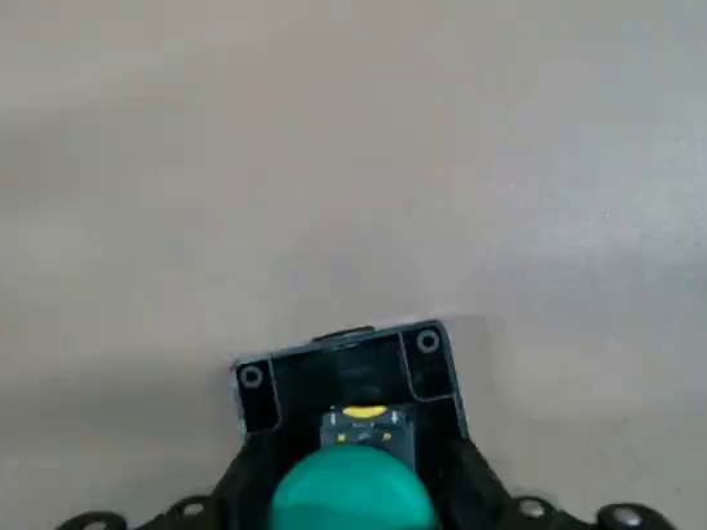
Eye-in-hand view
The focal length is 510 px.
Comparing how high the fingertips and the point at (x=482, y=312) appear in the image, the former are lower.
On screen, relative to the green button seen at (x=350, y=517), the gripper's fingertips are higher.
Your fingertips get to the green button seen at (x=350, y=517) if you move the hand 0.2 cm to the left, 0.1 cm down and 3.5 cm back.
